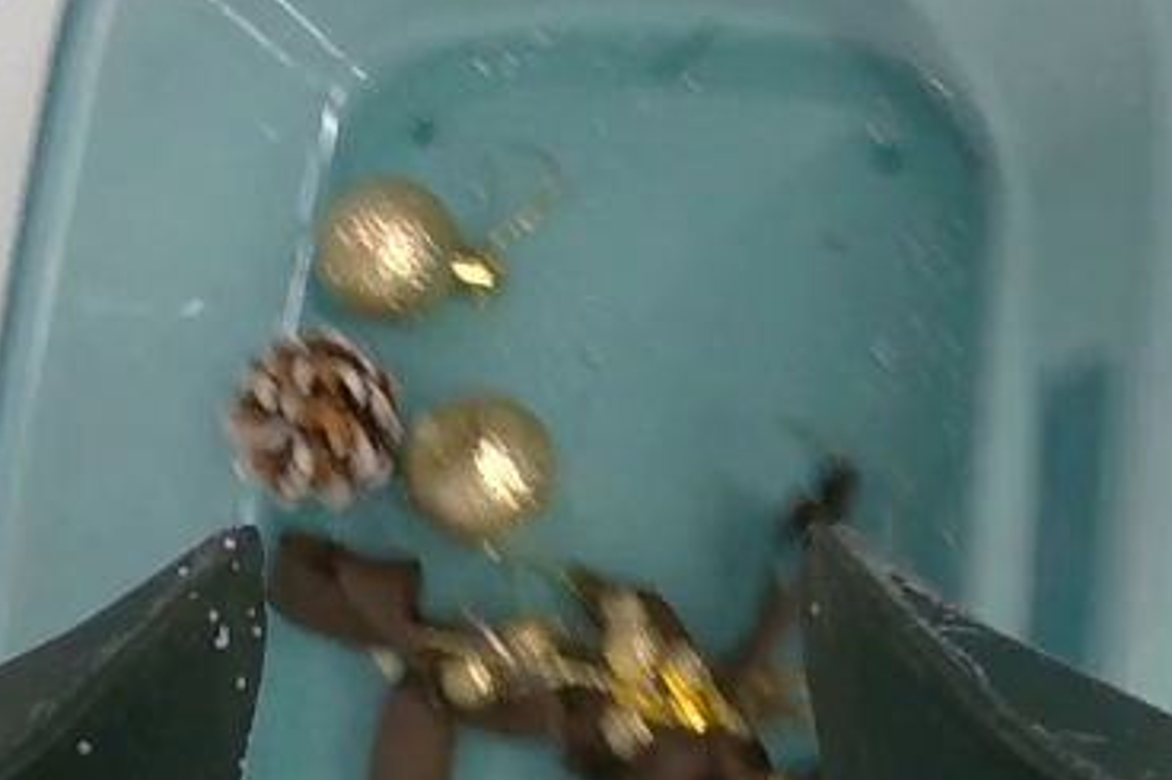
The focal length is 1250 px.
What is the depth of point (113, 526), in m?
0.305
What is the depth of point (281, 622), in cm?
34.1
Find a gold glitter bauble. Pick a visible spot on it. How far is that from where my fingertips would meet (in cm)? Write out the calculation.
Where the fingertips would meet: pixel (530, 555), depth ≈ 14.9 cm
Gold glitter bauble: pixel (482, 453), depth ≈ 30.3 cm
Ahead = object depth − fingertip depth = 30.3 − 14.9 = 15.4 cm
Right of the fingertips ≈ -1.4 cm
Down from the fingertips ≈ -0.6 cm
Straight-line distance = √(ahead² + right² + down²) = √(15.4² + (-1.4)² + (-0.6)²) = 15.5 cm
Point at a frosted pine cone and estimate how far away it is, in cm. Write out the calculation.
Position in the image: (313, 421)
Edges: (227, 418), (399, 418)
Size in pixels = 399 − 227 = 172 px
Physical size ≈ 4.4 cm
Distance from the camera = focal length × physical size ÷ size in pixels = 1250 × 4.4 ÷ 172 = 32.0 cm
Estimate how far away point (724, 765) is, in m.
0.289
